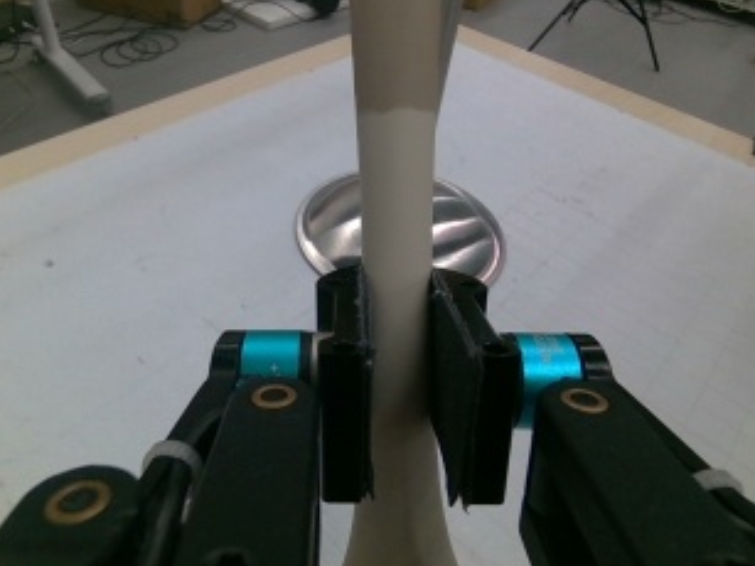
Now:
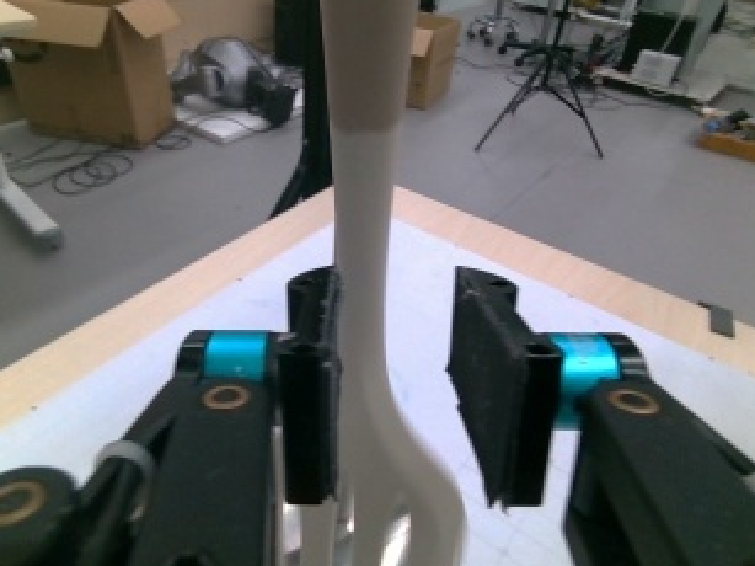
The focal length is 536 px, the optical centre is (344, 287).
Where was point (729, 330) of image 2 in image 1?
out of view
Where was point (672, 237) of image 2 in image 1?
hidden
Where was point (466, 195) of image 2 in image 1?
hidden
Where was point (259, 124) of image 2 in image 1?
[306, 12]
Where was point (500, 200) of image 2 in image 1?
hidden
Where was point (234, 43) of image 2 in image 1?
out of view
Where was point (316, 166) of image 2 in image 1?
hidden
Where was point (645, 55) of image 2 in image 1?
out of view
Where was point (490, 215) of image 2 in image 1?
hidden
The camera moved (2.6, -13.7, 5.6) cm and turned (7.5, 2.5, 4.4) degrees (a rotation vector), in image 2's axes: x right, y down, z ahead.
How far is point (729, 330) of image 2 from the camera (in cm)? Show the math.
Match in image 1: out of view, so can't triangulate
Depth by eye ≈ 51.7 cm
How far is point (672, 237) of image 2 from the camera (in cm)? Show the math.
Match in image 1: hidden, so can't triangulate
Depth by eye ≈ 190.2 cm
